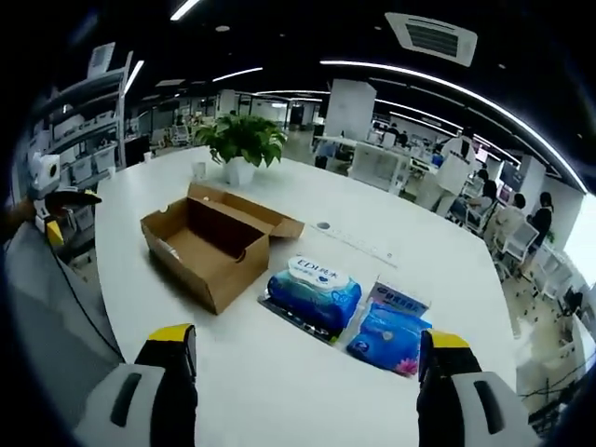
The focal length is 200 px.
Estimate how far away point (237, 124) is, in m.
0.582
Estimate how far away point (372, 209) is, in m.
0.760
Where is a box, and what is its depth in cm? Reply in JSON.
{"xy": [211, 235], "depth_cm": 44.8}
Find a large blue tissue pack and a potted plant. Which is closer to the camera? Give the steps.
Large blue tissue pack: pixel (318, 292), depth ≈ 29.4 cm
Potted plant: pixel (240, 142), depth ≈ 63.9 cm
Comparison: 29.4 < 63.9
Answer: large blue tissue pack
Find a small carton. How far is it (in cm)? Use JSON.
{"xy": [384, 292], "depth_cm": 33.4}
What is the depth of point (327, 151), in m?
4.072
